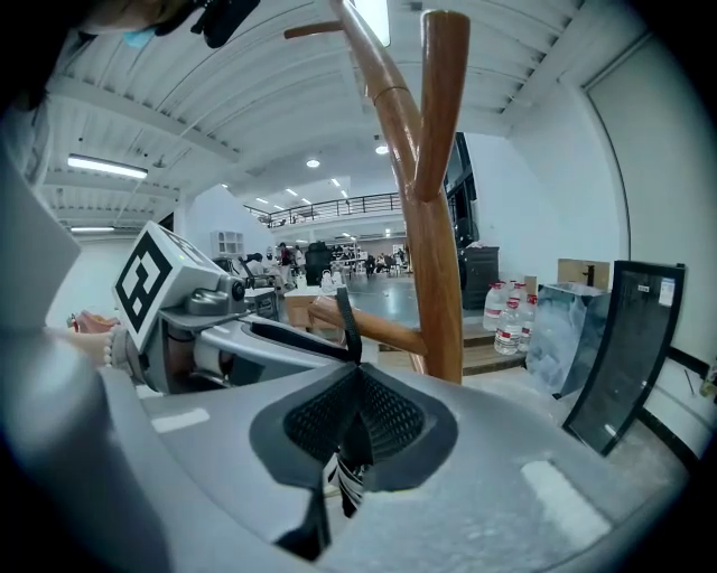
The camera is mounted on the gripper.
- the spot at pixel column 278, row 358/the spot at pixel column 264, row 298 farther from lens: spot at pixel column 264, row 298
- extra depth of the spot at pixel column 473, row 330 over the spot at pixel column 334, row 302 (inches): 60
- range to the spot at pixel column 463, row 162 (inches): 122
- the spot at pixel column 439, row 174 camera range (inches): 3
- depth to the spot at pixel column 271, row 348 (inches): 4
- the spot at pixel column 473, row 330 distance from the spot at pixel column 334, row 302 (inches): 81
